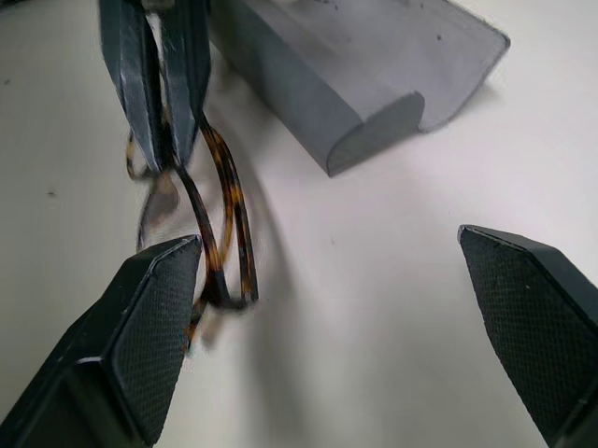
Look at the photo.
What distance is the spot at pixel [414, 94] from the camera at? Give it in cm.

approx. 17 cm

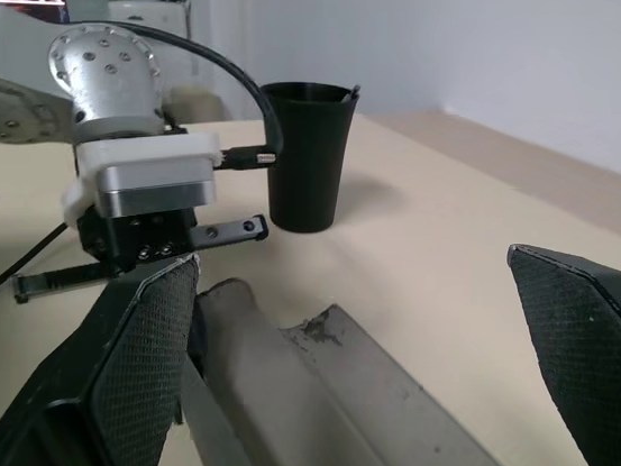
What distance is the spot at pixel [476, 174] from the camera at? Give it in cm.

approx. 55 cm

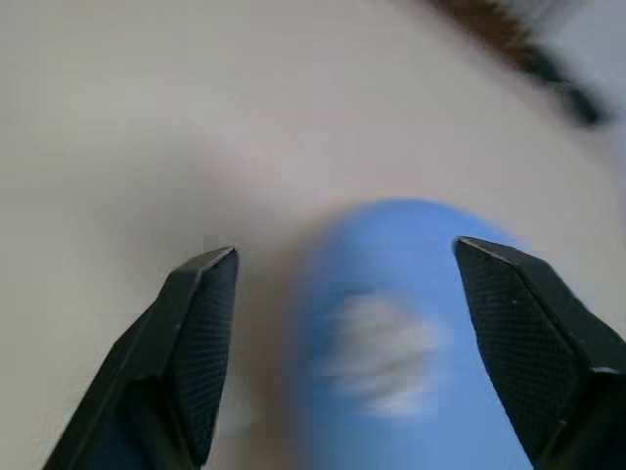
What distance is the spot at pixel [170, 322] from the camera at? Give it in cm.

approx. 7 cm

